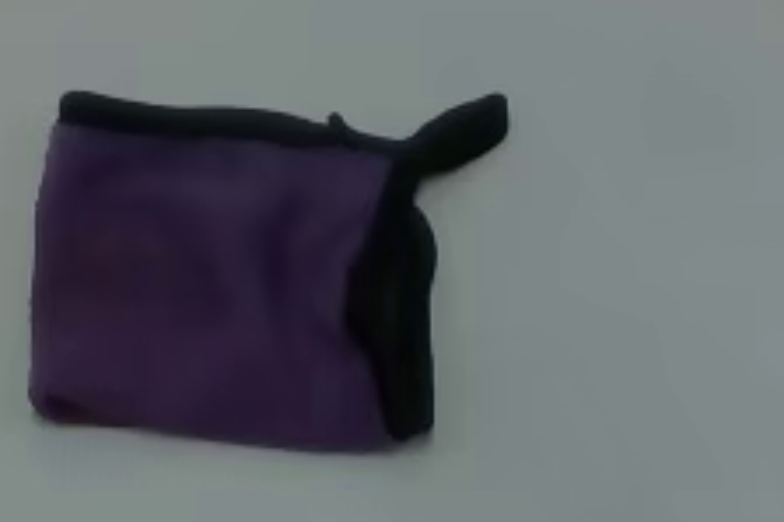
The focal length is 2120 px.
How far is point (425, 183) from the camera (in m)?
0.63
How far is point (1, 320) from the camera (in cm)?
60.4
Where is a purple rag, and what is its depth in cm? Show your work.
Location: (232, 257)
Opposite edges: (37, 260), (432, 274)
Apparent size = √((432 − 37)² + (274 − 260)²) = 395 px
Real size ≈ 11.3 cm
Distance = focal length × real size / apparent size = 2120 × 11.3 / 395 = 60.6 cm
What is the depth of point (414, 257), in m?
0.61
